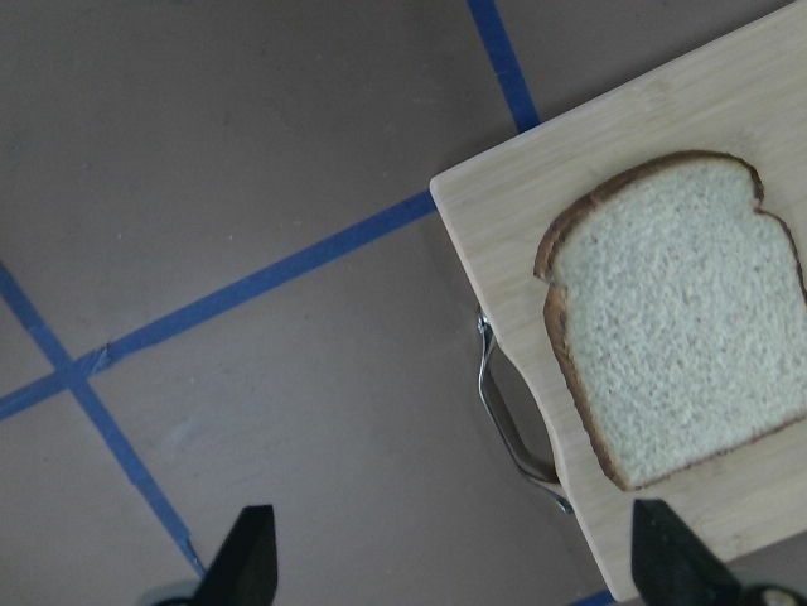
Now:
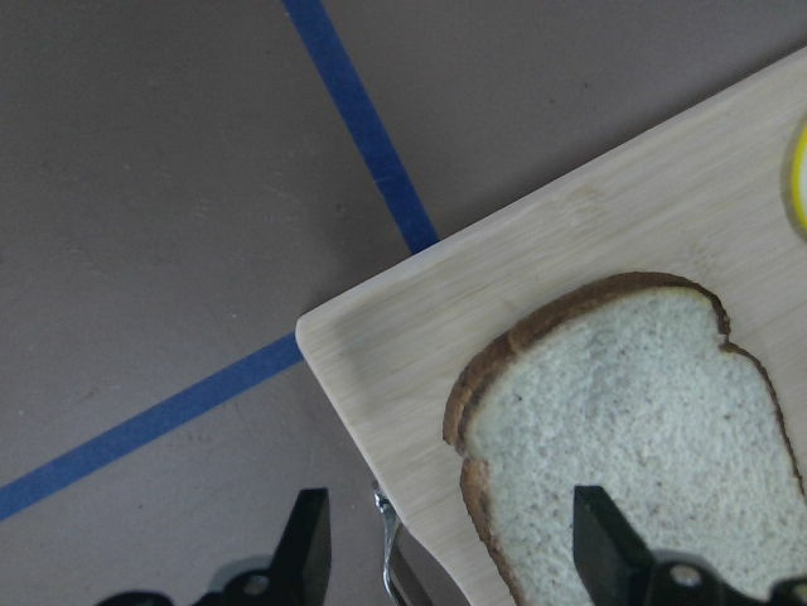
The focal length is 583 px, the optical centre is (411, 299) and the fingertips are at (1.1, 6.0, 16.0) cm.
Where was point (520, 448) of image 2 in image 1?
[592, 281]
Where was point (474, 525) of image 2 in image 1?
[551, 343]
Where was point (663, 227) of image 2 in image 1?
[718, 116]
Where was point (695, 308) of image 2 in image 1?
[737, 177]
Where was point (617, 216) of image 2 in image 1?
[681, 105]
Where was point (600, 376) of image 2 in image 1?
[658, 228]
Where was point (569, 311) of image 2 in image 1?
[638, 173]
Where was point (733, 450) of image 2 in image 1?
[760, 296]
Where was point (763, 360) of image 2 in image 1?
[790, 225]
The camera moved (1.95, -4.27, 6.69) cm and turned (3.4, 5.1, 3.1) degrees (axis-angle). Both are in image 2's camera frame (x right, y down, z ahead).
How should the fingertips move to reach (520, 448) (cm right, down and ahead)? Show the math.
In image 1: (592, 281)
Lens distortion: small
Corrected for the turn = (592, 281) rotated by (-3.4, -5.1, -3.1) degrees = (536, 307)
Parallax in y = 307 - 448 = -141 px
Pixels from centre = 307 - 299 = 8 px
Depth = (focal length * move down - pixels from centre * move ahead) / parallax = (583 * (-4.27) - 8 * 6.69) / (-141) = (-2489.41 - 53.52) / (-141) = -2542.93 / (-141) = 18.0 cm
Right of the camera = (x - centre x) * depth / focal length = (520 - 411) * 18.0 / 583 = 3.4 cm
Down from the camera = (y - centre y) * depth / focal length = (448 - 299) * 18.0 / 583 = 4.6 cm
Offset = (right, down, depth) - fingertips = (3.4, 4.6, 18.0) - (1.1, 6.0, 16.0) = (2.3, -1.4, 2.0) cm
Between the fingers? no
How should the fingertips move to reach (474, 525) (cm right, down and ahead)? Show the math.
In image 1: (551, 343)
Lens distortion: small
Corrected for the turn = (551, 343) rotated by (-3.4, -5.1, -3.1) degrees = (501, 371)
Parallax in y = 371 - 525 = -154 px
Pixels from centre = 371 - 299 = 72 px
Depth = (focal length * move down - pixels from centre * move ahead) / parallax = (583 * (-4.27) - 72 * 6.69) / (-154) = (-2489.41 - 481.68) / (-154) = -2971.09 / (-154) = 19.3 cm
Right of the camera = (x - centre x) * depth / focal length = (474 - 411) * 19.3 / 583 = 2.1 cm
Down from the camera = (y - centre y) * depth / focal length = (525 - 299) * 19.3 / 583 = 7.5 cm
Offset = (right, down, depth) - fingertips = (2.1, 7.5, 19.3) - (1.1, 6.0, 16.0) = (1.0, 1.5, 3.3) cm
Between the fingers? no
